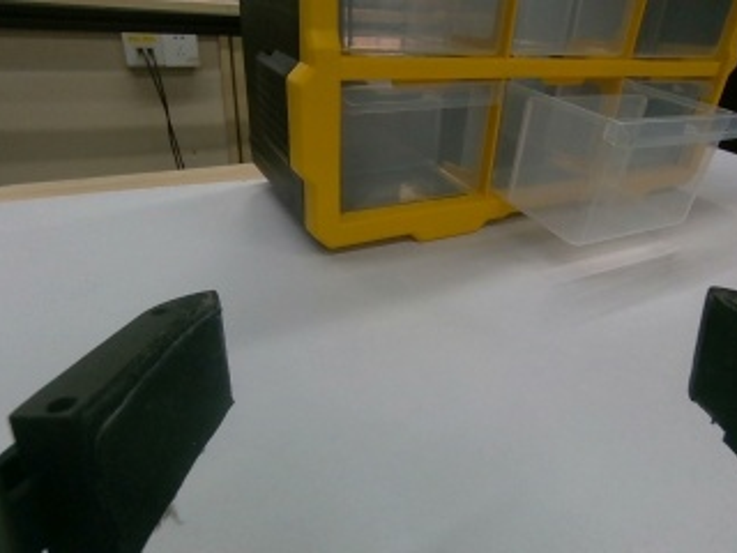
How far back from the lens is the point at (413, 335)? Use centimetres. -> 26.3 cm.
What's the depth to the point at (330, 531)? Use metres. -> 0.170 m.
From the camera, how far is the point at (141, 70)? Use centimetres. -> 144.6 cm.
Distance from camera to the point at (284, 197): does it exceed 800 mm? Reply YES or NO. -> NO.
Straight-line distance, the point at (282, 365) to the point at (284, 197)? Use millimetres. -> 164 mm.
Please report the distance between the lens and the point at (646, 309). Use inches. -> 11.4 in.
